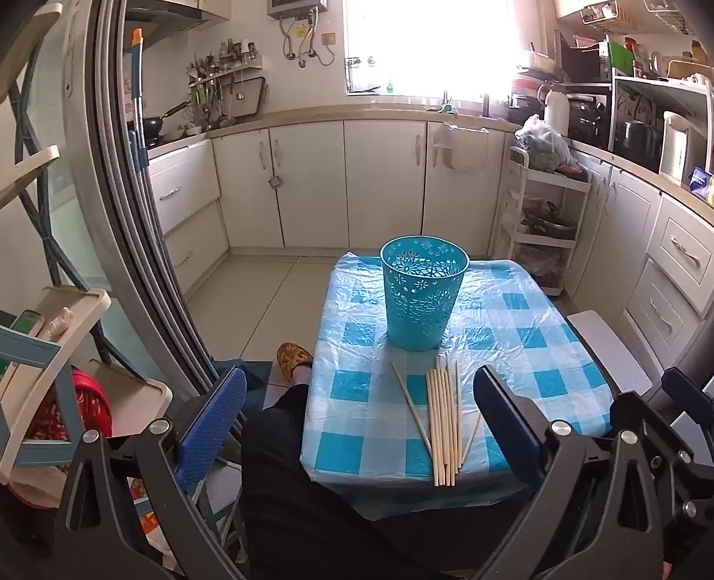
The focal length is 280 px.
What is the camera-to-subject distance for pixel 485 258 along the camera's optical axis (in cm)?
140.5

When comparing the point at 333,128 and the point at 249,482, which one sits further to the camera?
the point at 333,128

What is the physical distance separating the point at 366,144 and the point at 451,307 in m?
1.013

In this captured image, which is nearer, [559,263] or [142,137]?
[142,137]

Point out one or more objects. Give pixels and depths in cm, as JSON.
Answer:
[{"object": "turquoise perforated plastic basket", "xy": [422, 297], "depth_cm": 39.0}, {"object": "blue-and-white checked plastic cloth", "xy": [534, 357], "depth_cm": 42.9}]

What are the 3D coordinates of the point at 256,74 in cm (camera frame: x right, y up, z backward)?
(-66.2, 141.8, -137.8)

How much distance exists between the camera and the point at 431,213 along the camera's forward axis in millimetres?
1310

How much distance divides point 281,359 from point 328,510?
0.686m

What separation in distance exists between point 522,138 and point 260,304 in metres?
1.366

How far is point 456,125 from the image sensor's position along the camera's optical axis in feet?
3.352

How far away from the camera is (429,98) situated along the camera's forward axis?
4.678 feet

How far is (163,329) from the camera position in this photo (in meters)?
0.373

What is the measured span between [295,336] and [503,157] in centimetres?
122.3

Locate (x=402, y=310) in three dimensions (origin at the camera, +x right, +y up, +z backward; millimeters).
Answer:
(68, -31, -421)

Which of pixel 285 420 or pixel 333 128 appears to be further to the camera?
pixel 333 128

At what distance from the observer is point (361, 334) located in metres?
0.503

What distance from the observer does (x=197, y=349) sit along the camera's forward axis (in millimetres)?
455

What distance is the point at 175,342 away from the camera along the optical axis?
39.2 cm
